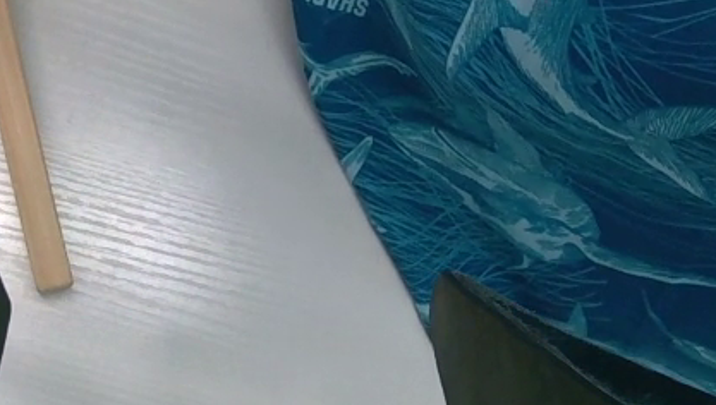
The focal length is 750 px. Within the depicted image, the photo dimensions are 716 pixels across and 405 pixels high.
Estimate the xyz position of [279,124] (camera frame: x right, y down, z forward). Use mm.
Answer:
(-33, -32, 304)

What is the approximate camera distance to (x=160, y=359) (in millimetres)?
271

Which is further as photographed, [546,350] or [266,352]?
[266,352]

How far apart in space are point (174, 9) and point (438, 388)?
0.620 ft

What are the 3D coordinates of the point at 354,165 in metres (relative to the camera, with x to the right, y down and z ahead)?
(-0.003, -0.015, 0.308)

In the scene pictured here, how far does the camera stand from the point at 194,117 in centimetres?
29.0

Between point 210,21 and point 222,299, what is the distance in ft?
0.37

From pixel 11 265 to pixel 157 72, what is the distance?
93mm

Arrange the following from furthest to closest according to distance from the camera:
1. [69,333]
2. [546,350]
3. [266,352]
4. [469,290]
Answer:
[266,352] → [69,333] → [469,290] → [546,350]

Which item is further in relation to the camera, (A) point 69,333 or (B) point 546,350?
(A) point 69,333

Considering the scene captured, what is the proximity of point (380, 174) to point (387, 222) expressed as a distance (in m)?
0.02

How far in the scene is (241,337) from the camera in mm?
285

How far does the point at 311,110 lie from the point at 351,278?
7.1 cm

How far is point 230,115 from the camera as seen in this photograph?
0.30 metres

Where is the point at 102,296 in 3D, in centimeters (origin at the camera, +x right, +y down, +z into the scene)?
(-9.5, 3.5, 26.6)

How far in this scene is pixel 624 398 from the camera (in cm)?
8.6

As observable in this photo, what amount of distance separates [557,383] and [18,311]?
8.52 inches

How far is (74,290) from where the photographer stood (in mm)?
262

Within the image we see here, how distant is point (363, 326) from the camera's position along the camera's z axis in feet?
1.00

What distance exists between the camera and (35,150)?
0.25m

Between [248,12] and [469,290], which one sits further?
[248,12]

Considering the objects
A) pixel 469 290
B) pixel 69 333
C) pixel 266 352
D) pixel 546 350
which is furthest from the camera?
pixel 266 352

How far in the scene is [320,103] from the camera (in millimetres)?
305
